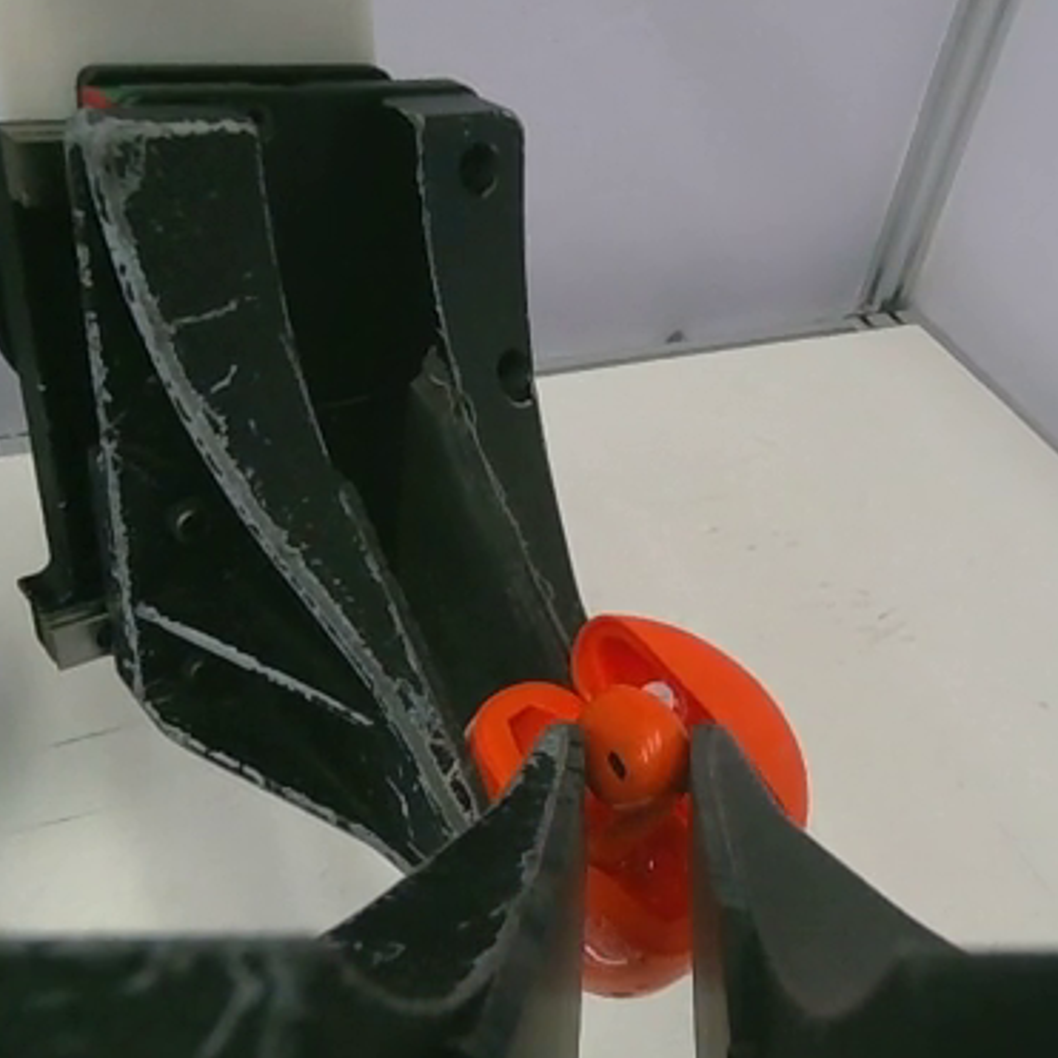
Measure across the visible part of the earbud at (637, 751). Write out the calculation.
True size ≈ 1.6 cm
Edge pixels: (630, 690), (644, 811)
Size in the image = √((644 − 630)² + (811 − 690)²) = 122 px
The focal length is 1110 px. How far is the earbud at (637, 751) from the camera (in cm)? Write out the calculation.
Distance = focal length × true size / size in the image = 1110 × 1.6 / 122 = 14.6 cm
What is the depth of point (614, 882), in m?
0.149
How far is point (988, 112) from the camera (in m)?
0.811
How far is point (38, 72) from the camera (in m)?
0.150
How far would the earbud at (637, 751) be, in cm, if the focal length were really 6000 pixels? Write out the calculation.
Distance = focal length × true size / size in the image = 6000 × 1.6 / 122 = 78.7 cm
